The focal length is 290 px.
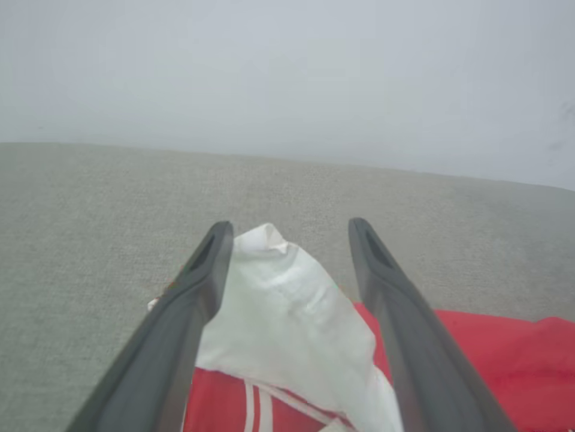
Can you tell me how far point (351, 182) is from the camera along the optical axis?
399 mm

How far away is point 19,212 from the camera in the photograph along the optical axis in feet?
0.930

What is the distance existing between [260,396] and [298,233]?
0.485 feet

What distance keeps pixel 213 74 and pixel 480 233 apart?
483 millimetres

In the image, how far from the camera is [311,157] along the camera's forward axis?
2.055 feet

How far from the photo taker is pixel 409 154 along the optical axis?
0.641 meters

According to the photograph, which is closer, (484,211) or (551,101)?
(484,211)

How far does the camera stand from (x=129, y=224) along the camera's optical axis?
285 mm

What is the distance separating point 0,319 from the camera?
0.203 metres

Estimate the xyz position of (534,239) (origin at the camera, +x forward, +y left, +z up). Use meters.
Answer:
(0.345, -0.312, -0.030)

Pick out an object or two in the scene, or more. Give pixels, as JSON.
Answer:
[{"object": "white sleeve", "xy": [283, 299]}]

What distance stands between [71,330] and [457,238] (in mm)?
365

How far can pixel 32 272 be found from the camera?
0.767 feet

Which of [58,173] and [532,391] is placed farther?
[58,173]

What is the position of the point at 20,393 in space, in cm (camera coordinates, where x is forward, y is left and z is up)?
(17.3, 15.5, -10.3)

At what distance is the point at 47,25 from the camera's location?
44.9 cm

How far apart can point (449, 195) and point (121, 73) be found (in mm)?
565

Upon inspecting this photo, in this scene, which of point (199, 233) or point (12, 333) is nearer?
point (12, 333)
